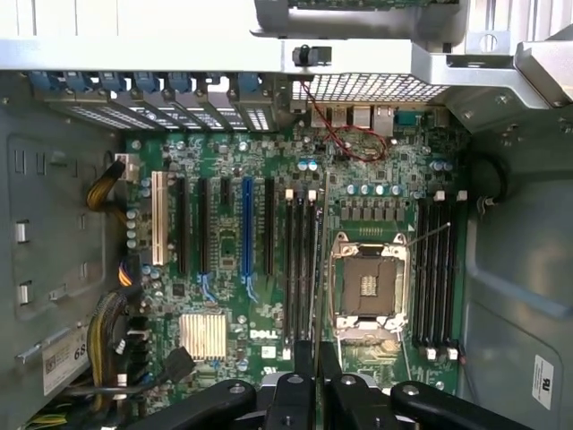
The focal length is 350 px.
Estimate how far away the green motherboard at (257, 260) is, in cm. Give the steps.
True size ≈ 26.5 cm
Opposite edges: (142, 268), (421, 251)
Size in the image = sqrt((421 - 142)^2 + (268 - 251)^2) = 280 px
Depth = focal length * true size / size in the image = 350 * 26.5 / 280 = 33.1 cm
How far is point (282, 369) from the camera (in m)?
0.347
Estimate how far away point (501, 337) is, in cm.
28.0
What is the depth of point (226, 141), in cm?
33.1
